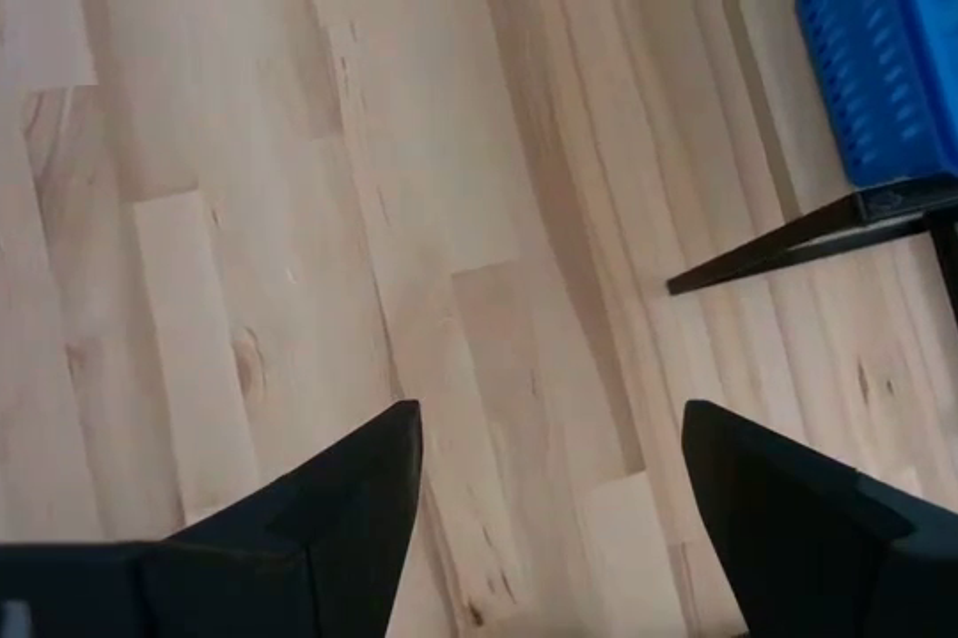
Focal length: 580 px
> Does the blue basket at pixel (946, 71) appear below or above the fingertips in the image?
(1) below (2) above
(2) above
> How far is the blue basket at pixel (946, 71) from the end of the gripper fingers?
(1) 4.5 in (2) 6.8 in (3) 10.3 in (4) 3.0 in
(2) 6.8 in
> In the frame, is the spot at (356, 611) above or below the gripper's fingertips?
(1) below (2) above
(1) below
